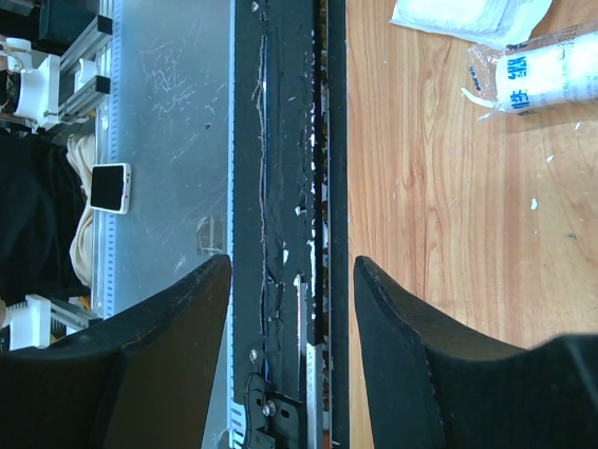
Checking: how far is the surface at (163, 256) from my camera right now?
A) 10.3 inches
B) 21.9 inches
B)
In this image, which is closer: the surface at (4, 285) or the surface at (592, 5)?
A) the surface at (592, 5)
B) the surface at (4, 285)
A)
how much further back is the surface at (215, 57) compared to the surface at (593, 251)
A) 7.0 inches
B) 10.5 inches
B)
